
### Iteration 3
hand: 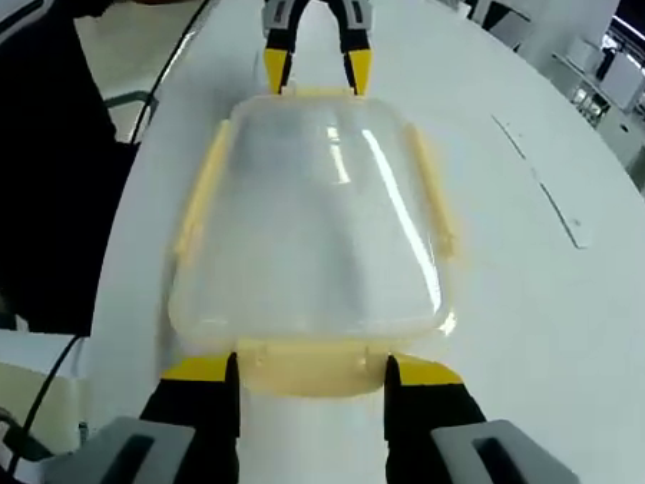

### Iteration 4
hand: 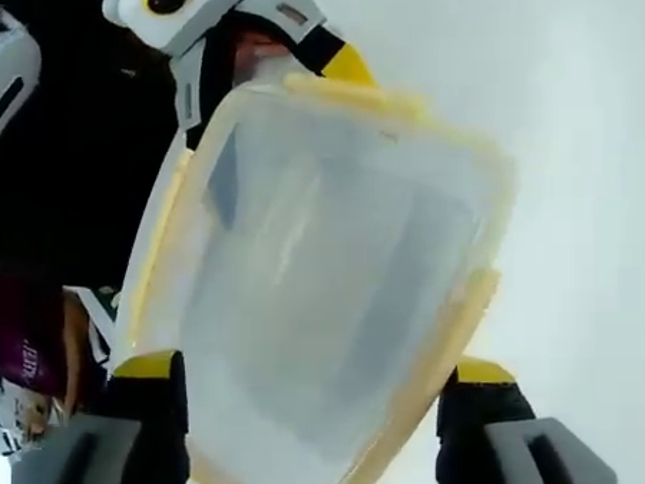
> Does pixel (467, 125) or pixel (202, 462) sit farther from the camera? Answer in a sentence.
Pixel (202, 462) sits farther back.
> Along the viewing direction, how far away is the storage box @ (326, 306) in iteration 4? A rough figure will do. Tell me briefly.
0.18 m from the camera.
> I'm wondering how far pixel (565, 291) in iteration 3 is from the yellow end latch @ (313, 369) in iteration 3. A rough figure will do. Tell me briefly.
Estimated: 0.35 m.
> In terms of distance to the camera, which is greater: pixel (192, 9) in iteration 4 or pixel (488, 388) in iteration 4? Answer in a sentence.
I think pixel (192, 9) in iteration 4.
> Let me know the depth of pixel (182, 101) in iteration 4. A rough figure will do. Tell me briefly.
Estimated at 0.17 m.
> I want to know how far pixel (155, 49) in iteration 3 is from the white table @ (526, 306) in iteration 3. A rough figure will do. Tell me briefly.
About 2.82 m apart.
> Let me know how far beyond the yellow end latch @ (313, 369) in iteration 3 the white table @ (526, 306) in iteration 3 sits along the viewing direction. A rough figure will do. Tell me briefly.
0.15 m behind.
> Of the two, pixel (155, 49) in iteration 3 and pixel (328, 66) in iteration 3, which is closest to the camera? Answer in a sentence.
That's pixel (328, 66) in iteration 3.
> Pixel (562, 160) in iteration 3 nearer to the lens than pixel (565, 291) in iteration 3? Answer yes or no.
no
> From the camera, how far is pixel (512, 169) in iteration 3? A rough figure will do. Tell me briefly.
Depth: 0.39 m.
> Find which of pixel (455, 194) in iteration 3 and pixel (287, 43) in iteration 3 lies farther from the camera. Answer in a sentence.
Pixel (455, 194) in iteration 3 sits farther back.
